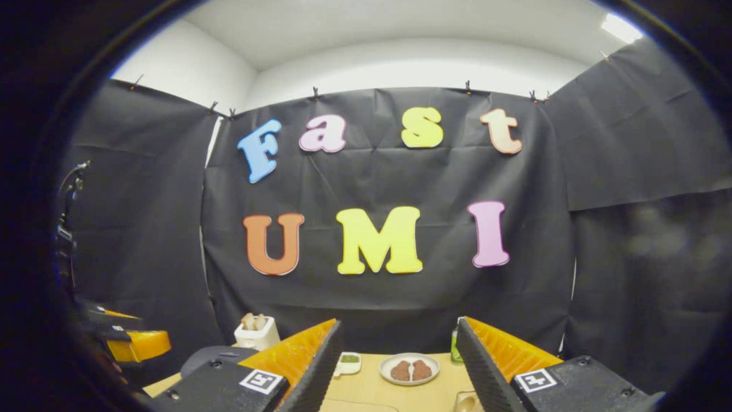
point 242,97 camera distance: 128 centimeters
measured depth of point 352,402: 42 centimeters
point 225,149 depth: 100 centimeters
